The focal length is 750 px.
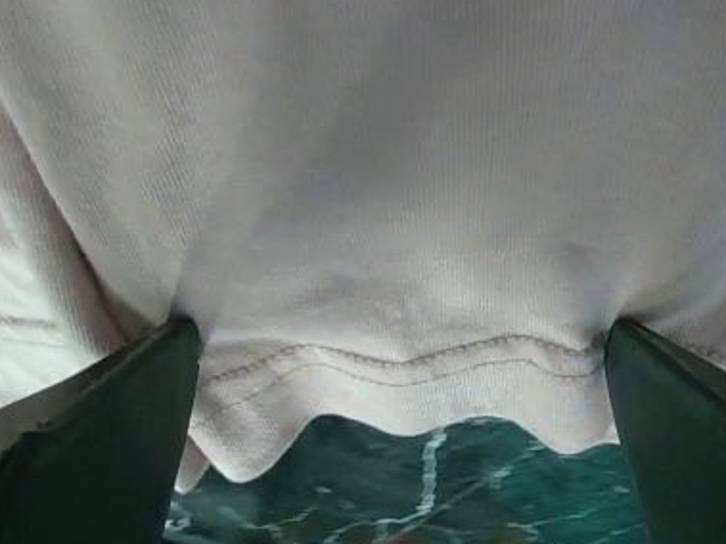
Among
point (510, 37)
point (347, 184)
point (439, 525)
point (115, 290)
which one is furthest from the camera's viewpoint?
point (439, 525)

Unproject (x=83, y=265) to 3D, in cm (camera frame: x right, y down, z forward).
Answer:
(-5.3, -0.1, 14.4)

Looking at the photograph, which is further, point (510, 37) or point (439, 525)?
point (439, 525)

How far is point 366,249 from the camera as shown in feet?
0.434

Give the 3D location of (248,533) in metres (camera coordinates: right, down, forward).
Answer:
(-0.040, 0.091, 0.267)

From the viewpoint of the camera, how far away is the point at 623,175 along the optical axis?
0.113 m

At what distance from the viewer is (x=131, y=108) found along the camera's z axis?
0.114 meters

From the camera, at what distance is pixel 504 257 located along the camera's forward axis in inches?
5.06

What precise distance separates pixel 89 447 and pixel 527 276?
0.075m

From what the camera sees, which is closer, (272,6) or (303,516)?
(272,6)

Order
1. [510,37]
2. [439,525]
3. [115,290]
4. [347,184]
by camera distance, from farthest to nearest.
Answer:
1. [439,525]
2. [115,290]
3. [347,184]
4. [510,37]

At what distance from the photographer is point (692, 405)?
0.347ft

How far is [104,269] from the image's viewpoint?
0.468 ft

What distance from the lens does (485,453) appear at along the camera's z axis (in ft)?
0.649

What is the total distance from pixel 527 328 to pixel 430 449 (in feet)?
0.233

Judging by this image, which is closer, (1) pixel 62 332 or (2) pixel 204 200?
(2) pixel 204 200

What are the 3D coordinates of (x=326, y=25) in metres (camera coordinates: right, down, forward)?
(-0.005, -0.034, 0.102)

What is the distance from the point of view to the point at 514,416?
0.159m

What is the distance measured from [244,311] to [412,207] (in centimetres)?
4.4

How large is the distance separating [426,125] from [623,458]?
119 mm

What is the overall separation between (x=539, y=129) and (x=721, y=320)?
5.6cm

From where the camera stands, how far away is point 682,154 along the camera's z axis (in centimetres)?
10.8

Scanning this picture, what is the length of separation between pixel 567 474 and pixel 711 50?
0.435 feet
